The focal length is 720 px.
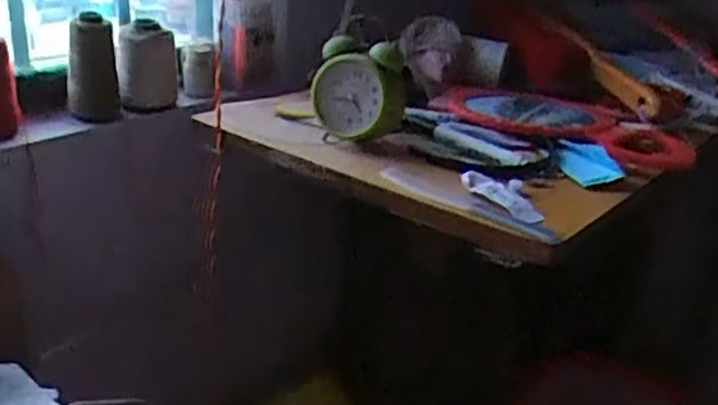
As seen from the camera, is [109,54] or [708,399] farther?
[708,399]

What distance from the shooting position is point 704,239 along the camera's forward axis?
1.24 meters

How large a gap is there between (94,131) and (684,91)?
68.0 cm

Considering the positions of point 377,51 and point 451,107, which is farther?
point 451,107

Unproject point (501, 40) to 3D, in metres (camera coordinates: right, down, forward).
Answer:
(0.183, -0.207, 0.917)

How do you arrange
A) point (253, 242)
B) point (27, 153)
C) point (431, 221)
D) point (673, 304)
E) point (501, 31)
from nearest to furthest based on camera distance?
point (431, 221), point (27, 153), point (253, 242), point (501, 31), point (673, 304)

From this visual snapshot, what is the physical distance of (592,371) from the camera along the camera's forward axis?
122.2cm

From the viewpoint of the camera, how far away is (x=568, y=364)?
1208 mm

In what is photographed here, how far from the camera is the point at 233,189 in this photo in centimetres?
75.3

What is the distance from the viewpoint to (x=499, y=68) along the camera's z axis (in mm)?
899

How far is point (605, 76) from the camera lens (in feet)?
2.97

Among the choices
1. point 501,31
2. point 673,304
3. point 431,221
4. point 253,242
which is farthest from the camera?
point 673,304

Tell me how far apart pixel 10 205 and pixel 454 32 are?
53.6cm

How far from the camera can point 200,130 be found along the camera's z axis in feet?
2.49

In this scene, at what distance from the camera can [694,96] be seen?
2.813ft

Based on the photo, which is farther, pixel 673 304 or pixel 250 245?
pixel 673 304

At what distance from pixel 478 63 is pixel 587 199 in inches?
13.01

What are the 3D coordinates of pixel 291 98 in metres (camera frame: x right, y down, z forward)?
(-0.076, -0.118, 0.808)

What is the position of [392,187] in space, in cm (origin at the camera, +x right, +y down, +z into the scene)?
(3.0, -1.3, 62.7)

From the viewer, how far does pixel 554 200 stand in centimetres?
60.7

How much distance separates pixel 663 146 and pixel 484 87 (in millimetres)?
235

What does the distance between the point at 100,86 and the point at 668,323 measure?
39.72 inches

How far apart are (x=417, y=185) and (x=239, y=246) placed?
28.9cm
